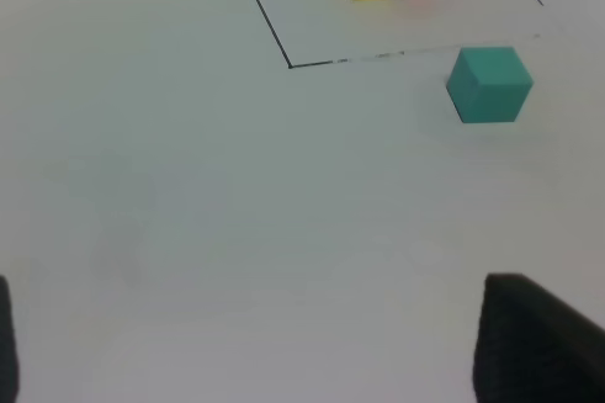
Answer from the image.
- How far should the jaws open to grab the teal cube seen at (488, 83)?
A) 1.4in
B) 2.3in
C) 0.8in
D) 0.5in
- B) 2.3in
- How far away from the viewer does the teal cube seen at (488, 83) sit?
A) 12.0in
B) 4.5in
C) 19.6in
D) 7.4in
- C) 19.6in
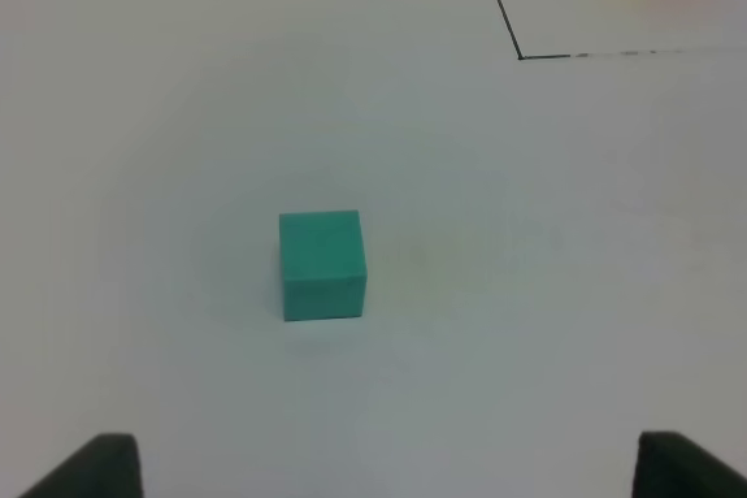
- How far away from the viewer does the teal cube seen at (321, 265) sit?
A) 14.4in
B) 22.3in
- A) 14.4in
